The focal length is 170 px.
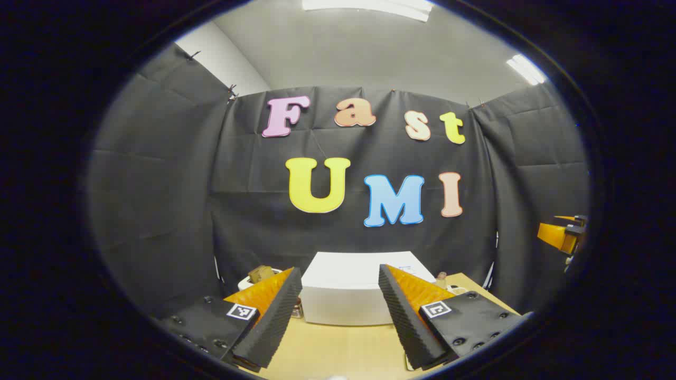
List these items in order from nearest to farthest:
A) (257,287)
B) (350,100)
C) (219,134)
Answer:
(257,287)
(219,134)
(350,100)

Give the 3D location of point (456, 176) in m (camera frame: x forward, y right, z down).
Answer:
(0.977, 0.838, -0.134)

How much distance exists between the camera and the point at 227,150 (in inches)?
34.83

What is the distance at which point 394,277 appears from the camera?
11.2cm

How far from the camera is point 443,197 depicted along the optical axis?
3.178ft

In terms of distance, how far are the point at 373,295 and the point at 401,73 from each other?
2409 mm

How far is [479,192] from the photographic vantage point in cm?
92.9

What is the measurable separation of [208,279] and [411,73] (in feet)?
9.700

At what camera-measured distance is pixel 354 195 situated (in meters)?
0.959

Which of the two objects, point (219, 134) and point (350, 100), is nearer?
point (219, 134)

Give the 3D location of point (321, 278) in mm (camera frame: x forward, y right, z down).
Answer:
(509, -54, 333)

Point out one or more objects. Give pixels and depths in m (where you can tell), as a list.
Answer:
- white microwave oven (344,295): 0.451 m
- wooden table (338,349)

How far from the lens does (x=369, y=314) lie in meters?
0.444

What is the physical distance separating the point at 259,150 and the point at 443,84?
2284 millimetres

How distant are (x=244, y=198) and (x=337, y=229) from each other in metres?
0.578

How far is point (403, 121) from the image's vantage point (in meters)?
1.024

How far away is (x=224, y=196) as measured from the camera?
0.851 meters

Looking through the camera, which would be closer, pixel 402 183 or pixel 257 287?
pixel 257 287
